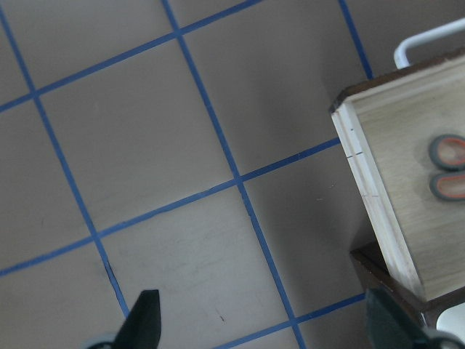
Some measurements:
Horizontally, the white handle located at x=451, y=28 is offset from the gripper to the right.
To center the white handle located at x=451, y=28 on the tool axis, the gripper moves 23 cm to the right and 20 cm up.
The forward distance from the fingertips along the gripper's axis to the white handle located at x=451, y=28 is 23 cm.
